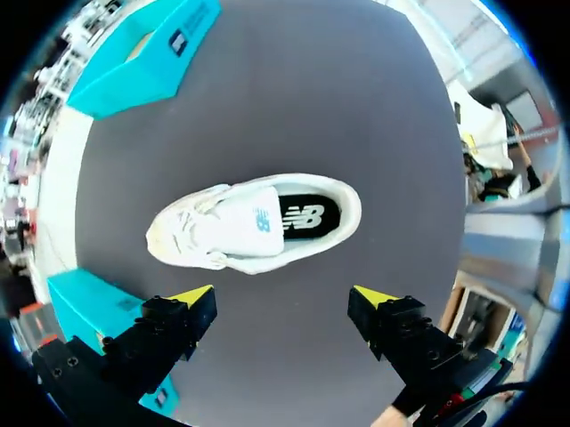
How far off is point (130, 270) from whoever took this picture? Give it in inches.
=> about 10.6 in
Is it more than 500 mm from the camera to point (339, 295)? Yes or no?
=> no
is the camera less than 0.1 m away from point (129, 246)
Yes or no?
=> no
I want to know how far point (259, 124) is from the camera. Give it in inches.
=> about 10.7 in
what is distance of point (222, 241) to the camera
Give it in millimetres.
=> about 187 mm
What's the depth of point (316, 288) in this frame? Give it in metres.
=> about 0.277 m
